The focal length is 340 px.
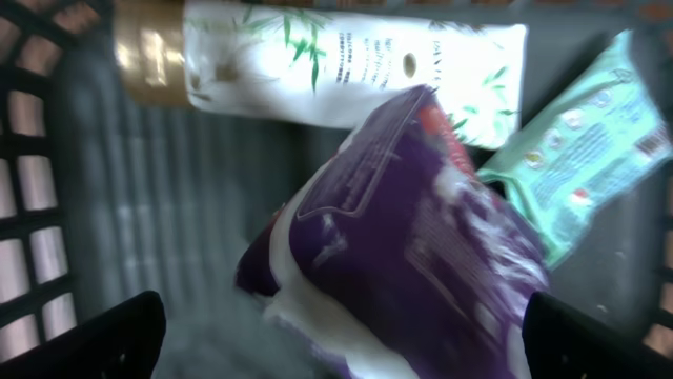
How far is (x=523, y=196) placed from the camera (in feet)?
0.612

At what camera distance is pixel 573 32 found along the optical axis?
0.211 meters

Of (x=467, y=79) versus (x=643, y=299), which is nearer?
(x=467, y=79)

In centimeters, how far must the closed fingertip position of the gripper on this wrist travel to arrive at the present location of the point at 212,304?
13.7

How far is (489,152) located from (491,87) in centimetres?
4.1

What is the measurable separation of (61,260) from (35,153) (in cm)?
5.6

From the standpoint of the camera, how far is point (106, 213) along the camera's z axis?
191 mm

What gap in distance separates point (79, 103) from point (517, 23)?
0.250 m

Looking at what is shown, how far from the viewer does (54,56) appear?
16.4 centimetres

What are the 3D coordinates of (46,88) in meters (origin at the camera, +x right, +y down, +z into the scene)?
(-0.145, -0.051, 0.168)

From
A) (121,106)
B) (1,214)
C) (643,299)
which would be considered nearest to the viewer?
(1,214)

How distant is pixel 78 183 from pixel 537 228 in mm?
254

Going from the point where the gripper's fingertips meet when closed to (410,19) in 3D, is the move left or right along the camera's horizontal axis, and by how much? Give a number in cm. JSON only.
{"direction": "right", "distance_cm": 3.8}

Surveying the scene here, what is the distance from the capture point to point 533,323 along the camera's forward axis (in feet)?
0.270

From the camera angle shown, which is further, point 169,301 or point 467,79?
point 169,301

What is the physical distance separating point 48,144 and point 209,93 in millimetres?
93

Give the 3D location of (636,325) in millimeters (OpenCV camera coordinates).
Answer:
(205, 93, 232)

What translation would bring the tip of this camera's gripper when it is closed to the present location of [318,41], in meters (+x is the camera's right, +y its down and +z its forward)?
(-0.008, -0.101, 0.058)

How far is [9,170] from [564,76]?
303mm

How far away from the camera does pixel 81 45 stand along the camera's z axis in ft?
0.557

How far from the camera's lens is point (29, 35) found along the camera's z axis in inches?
5.80

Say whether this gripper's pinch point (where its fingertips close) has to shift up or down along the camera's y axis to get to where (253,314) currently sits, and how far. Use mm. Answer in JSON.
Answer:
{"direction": "down", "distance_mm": 42}

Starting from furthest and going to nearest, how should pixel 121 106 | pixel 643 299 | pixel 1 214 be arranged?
pixel 643 299 → pixel 121 106 → pixel 1 214

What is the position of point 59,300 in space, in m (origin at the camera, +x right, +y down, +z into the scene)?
(-0.143, 0.056, 0.173)

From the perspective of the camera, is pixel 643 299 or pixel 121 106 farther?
pixel 643 299

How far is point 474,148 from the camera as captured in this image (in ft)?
0.683

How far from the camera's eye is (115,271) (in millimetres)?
195
